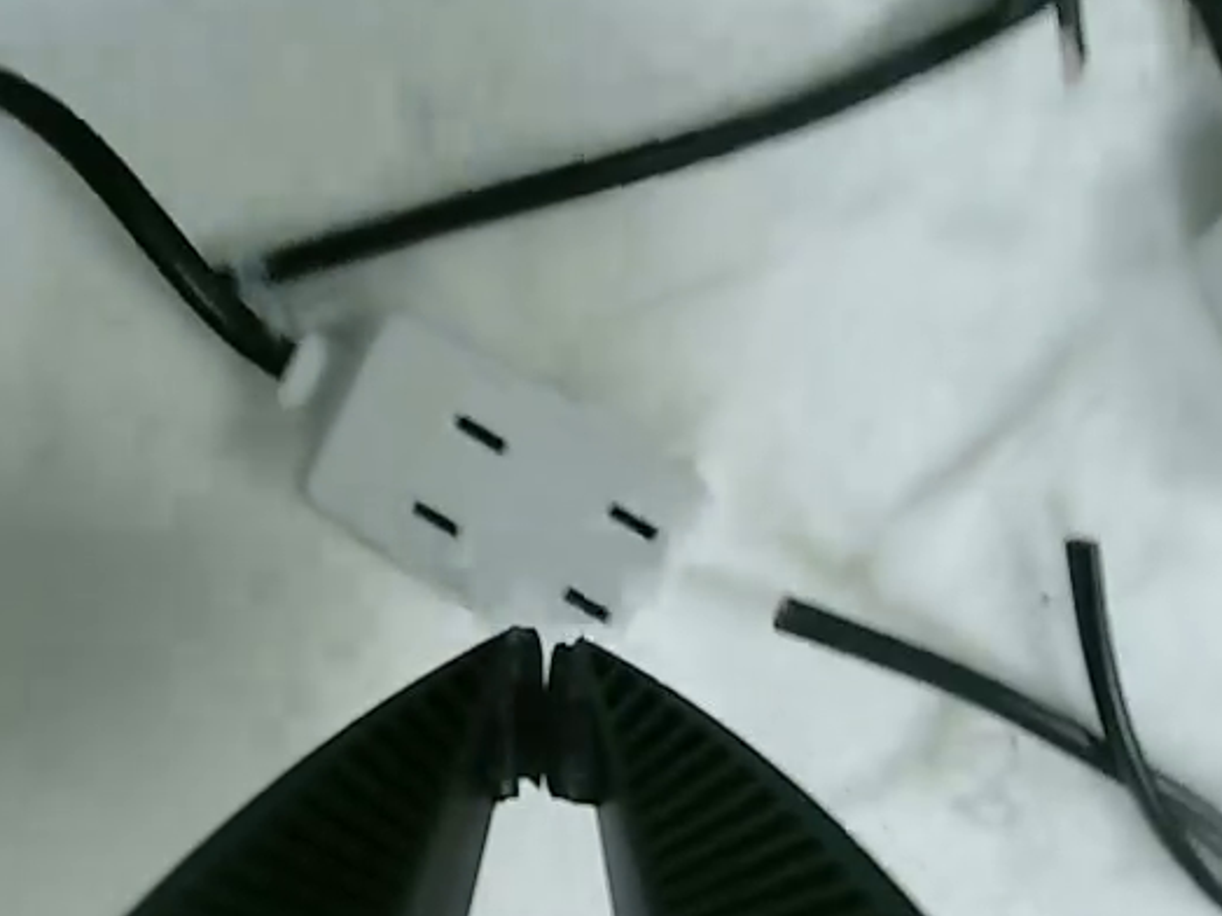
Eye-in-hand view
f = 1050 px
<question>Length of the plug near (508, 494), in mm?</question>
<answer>52mm</answer>
